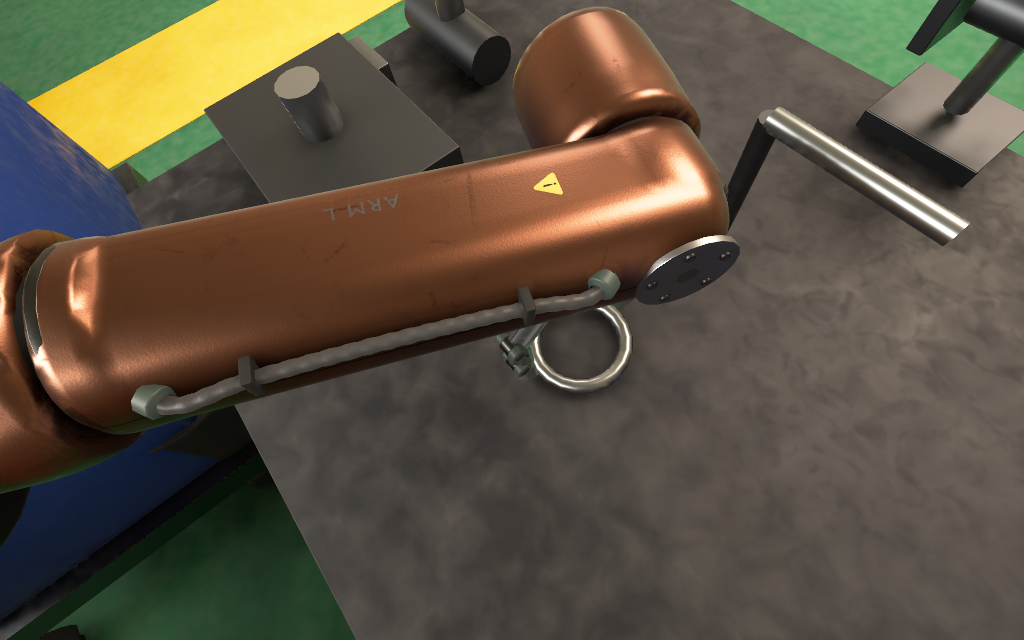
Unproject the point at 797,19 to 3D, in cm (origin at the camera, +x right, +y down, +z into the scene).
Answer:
(110.3, -116.1, 186.1)

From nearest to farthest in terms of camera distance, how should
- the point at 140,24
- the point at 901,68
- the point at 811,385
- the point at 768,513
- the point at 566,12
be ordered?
the point at 768,513 → the point at 811,385 → the point at 566,12 → the point at 901,68 → the point at 140,24

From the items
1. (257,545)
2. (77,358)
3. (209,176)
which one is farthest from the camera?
(257,545)

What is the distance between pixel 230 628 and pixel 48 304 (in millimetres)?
1393

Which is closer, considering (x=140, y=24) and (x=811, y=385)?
(x=811, y=385)

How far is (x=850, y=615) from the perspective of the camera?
1.327 feet

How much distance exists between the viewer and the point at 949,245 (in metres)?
0.535

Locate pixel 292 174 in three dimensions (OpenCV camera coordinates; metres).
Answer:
(-0.245, -0.162, 0.536)

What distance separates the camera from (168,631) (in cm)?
119.5

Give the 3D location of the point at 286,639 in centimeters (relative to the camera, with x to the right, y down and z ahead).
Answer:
(-54.3, 76.9, 115.9)

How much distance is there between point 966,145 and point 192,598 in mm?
1746

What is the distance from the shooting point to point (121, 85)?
7.013 feet

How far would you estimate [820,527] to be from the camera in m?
0.434

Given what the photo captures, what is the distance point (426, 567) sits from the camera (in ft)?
1.492

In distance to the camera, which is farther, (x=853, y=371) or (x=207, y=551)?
(x=207, y=551)

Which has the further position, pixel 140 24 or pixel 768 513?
pixel 140 24

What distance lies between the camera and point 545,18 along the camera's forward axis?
0.772 metres

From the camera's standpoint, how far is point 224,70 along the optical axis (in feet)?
6.901

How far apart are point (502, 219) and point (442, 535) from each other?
1.254ft

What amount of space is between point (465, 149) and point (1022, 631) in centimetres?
74.0

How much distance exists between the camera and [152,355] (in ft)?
0.517

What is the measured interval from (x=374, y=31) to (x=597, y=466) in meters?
2.268

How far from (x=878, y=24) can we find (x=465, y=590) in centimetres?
238.6
